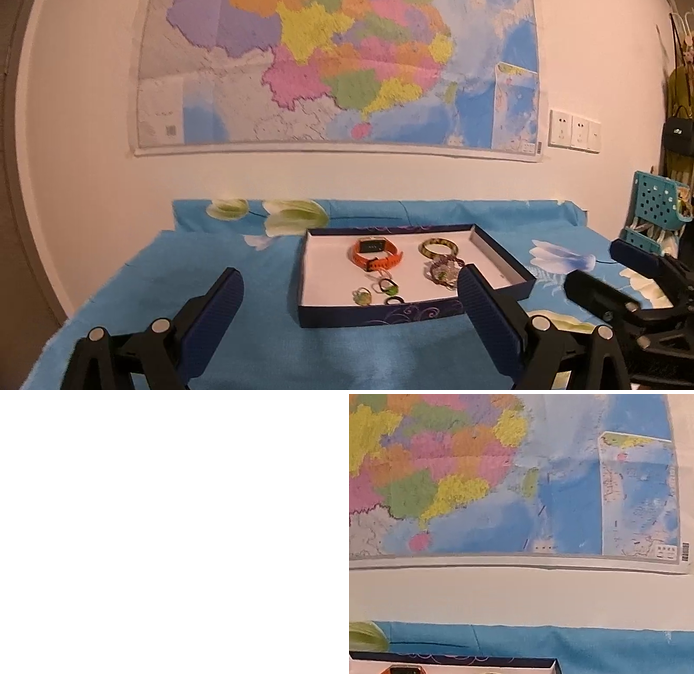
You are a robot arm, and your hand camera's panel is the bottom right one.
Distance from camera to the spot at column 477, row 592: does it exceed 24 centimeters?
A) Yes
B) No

A

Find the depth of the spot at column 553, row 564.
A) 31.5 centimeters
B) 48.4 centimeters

B

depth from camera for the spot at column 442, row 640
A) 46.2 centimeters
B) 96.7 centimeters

A

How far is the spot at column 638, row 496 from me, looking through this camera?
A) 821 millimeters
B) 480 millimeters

B

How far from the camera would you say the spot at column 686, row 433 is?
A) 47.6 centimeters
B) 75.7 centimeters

A

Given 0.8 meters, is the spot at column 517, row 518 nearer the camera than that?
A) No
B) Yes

B

